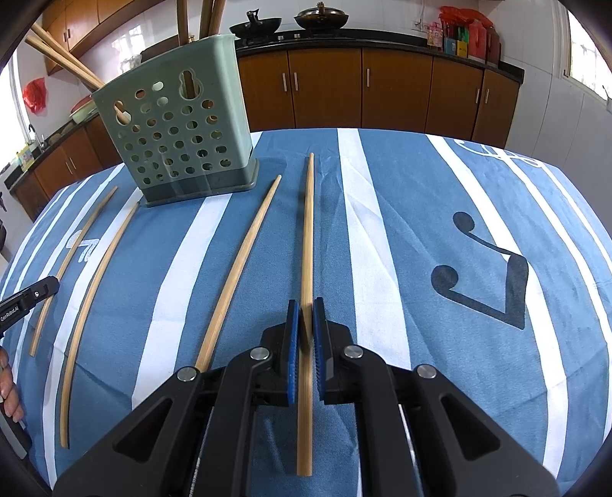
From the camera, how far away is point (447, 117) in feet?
3.657

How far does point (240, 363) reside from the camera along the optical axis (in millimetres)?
73

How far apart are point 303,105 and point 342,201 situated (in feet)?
3.949

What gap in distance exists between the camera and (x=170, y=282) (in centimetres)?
15.2

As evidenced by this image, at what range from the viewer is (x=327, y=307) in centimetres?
13.4

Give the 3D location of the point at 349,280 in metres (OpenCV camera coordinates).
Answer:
(0.027, 0.020, 0.145)

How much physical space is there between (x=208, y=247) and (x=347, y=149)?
0.189 metres

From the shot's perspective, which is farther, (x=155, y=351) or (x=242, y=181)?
(x=242, y=181)

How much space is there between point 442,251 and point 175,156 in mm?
237

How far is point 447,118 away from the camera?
44.24 inches

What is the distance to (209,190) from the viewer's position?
213 mm

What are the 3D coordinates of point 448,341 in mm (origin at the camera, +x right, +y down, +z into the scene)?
(82, 54, 111)

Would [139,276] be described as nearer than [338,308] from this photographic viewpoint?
No

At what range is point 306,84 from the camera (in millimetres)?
1041

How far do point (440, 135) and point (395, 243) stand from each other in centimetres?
150.7

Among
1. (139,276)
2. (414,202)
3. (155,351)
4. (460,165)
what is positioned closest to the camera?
(155,351)

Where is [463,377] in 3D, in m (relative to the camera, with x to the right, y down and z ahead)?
(0.087, 0.072, 0.095)

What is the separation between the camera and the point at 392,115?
3.809 ft

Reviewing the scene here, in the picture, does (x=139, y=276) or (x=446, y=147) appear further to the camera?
(x=446, y=147)

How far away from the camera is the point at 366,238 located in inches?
6.55

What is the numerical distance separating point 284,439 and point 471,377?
0.105 metres

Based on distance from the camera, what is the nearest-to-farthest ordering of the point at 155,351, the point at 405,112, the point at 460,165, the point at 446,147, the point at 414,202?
the point at 155,351, the point at 414,202, the point at 460,165, the point at 446,147, the point at 405,112

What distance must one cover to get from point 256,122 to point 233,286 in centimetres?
132.0
